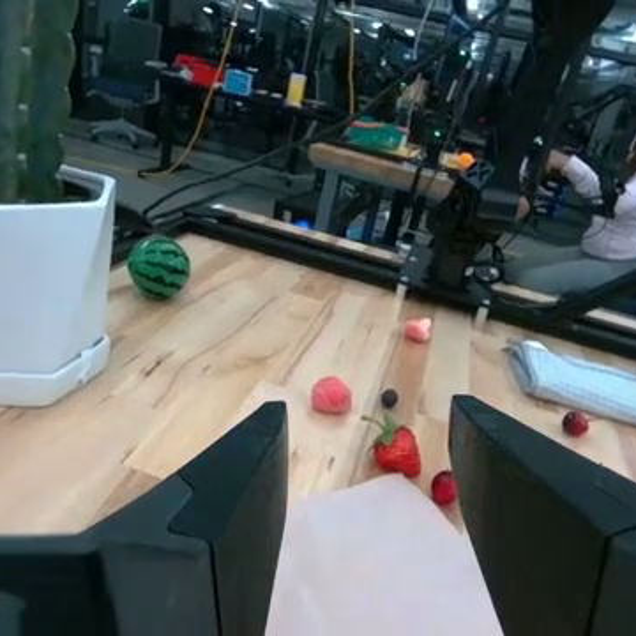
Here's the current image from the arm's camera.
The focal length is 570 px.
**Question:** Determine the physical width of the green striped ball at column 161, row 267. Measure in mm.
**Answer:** 60 millimeters

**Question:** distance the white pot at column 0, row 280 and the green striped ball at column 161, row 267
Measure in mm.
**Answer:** 229 millimeters

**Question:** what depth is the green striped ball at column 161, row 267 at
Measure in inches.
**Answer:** 22 inches

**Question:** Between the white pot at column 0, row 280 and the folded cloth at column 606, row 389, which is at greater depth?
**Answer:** The folded cloth

